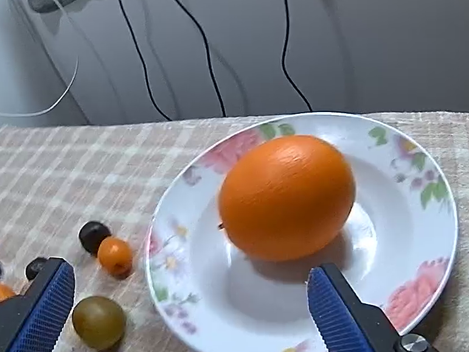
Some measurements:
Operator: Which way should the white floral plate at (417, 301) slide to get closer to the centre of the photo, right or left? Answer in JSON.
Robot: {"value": "left"}
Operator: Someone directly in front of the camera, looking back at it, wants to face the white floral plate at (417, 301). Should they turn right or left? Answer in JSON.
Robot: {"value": "left"}
